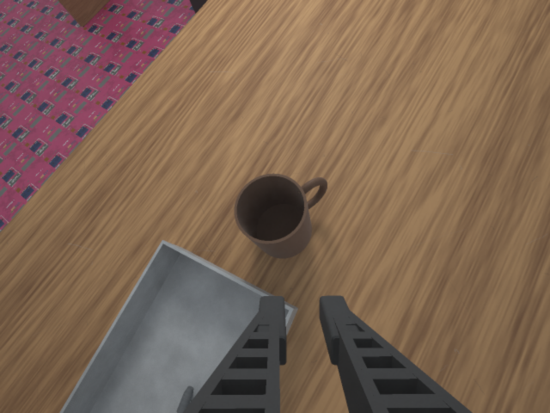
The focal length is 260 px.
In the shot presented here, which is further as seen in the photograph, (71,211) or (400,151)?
(71,211)

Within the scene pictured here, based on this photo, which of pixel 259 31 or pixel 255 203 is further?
pixel 259 31

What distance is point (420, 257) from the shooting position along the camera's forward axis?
0.33 meters

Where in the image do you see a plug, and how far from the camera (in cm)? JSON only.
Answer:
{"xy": [186, 399], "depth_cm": 30.6}

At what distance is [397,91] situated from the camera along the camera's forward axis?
416mm

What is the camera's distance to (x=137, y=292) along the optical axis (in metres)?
0.33

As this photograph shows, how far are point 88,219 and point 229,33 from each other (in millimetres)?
449

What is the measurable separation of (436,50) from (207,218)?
0.46m

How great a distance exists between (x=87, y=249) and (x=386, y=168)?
18.85 inches

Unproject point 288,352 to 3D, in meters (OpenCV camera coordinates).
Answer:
(0.016, 0.176, 0.317)

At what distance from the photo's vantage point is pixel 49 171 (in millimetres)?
1745

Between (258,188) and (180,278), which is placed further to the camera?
(180,278)

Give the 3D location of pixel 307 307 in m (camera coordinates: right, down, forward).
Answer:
(0.041, 0.127, 0.330)

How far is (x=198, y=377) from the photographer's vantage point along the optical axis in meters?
0.32

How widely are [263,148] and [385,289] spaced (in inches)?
10.63

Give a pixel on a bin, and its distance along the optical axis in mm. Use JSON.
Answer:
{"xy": [168, 335], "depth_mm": 347}

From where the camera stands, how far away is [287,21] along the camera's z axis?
51.9 centimetres

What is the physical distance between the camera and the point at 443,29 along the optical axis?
0.44m

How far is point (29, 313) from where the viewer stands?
1.309 feet

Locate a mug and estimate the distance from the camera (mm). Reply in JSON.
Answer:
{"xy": [278, 213], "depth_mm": 377}
